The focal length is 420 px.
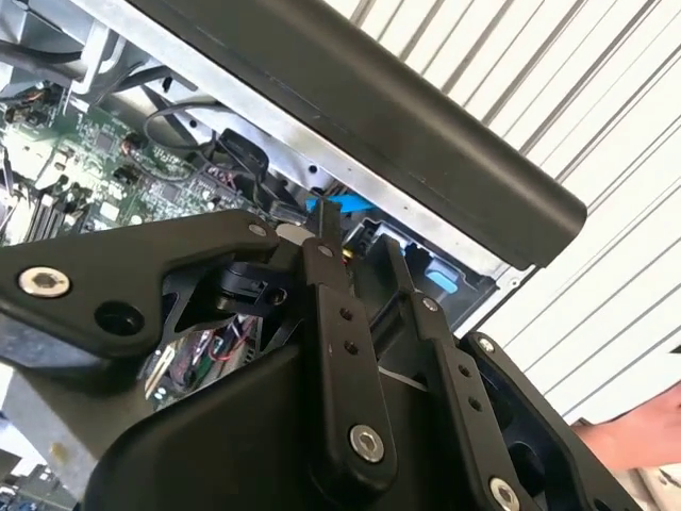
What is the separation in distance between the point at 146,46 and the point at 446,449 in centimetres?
16.3

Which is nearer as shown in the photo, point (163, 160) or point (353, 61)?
point (353, 61)

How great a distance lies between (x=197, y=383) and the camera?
363mm

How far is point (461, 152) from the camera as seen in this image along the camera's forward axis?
0.17 m

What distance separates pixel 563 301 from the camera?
0.37m

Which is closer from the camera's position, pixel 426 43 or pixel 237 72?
pixel 237 72

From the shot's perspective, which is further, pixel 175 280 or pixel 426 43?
pixel 426 43

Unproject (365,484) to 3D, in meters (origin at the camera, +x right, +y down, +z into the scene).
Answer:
(0.004, 0.033, 0.060)

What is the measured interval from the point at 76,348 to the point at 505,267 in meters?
0.17

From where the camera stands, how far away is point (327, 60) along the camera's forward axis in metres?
0.15

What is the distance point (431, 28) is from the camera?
0.928ft

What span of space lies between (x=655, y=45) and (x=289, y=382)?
0.34 meters

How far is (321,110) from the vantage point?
0.520 ft

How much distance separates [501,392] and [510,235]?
0.09 metres

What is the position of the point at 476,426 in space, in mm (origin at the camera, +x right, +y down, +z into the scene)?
(26, 33, 80)

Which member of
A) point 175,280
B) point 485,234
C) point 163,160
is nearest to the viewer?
point 175,280

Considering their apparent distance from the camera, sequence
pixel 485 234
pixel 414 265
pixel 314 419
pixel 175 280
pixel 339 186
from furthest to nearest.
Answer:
pixel 339 186 > pixel 414 265 > pixel 485 234 > pixel 175 280 > pixel 314 419

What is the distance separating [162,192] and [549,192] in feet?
0.94

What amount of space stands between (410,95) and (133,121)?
254 millimetres

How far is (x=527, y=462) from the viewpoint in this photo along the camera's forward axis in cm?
9.7

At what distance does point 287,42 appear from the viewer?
0.488ft

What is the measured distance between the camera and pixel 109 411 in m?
0.07

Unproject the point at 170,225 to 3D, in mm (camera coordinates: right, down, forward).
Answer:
(-39, -7, 97)
